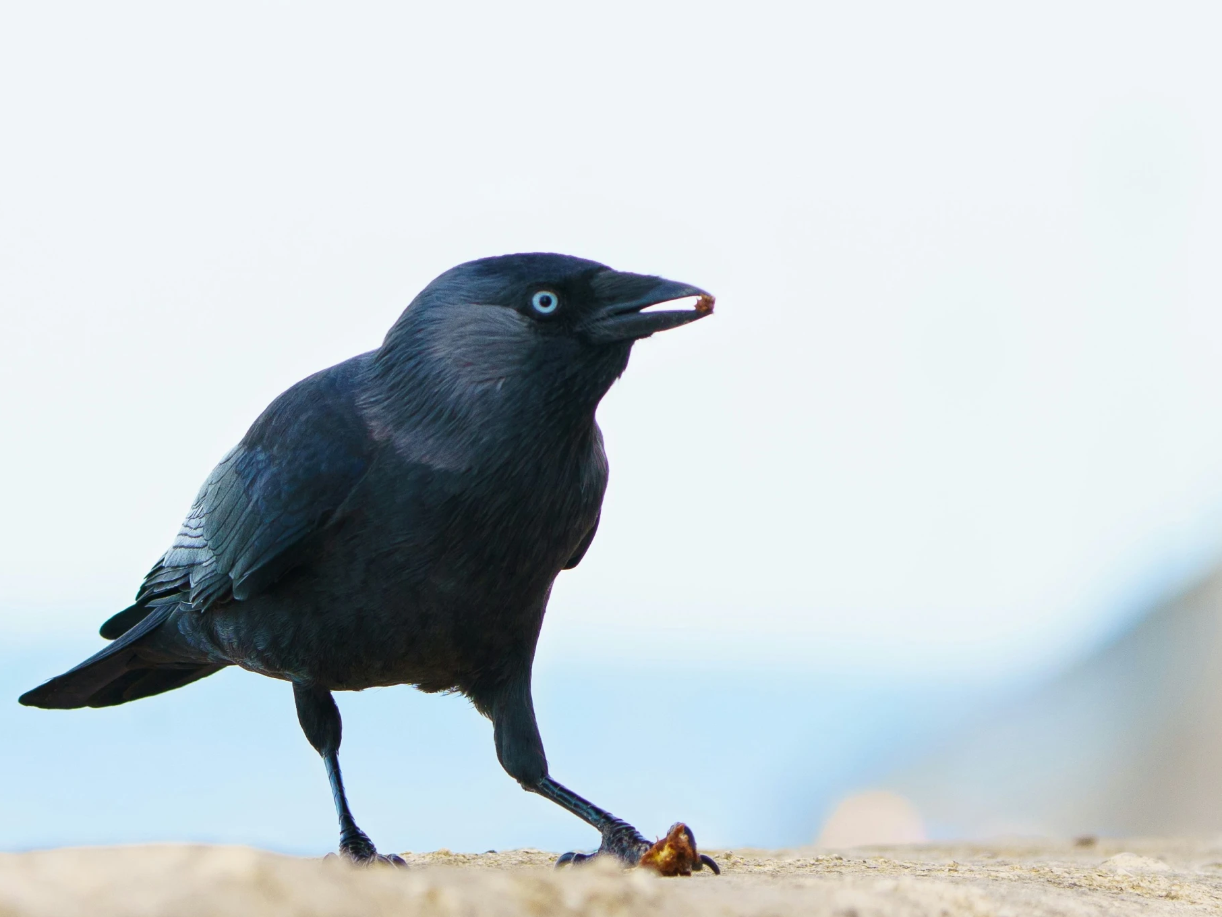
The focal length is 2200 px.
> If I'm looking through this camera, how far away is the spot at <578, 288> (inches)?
Around 28.6 inches.
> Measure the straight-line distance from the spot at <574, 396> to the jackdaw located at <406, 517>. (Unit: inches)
Close to 2.7 inches.
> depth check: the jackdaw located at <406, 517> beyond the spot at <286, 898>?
Yes
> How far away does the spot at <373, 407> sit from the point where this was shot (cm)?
It's 74.4 centimetres away.
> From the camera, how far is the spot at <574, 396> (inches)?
Estimated at 28.5 inches.
